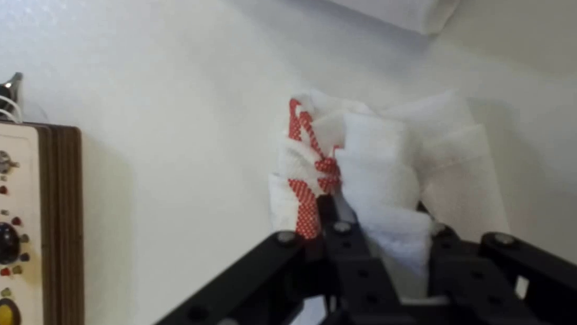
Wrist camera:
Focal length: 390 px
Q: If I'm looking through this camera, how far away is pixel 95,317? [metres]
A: 0.264 metres
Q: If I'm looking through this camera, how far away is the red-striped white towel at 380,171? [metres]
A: 0.137 metres
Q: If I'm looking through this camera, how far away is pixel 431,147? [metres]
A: 0.158 metres
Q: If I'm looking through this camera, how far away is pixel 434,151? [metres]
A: 0.158 metres
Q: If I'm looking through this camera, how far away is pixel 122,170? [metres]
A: 0.243 metres
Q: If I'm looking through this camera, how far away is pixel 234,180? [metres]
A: 0.212 metres
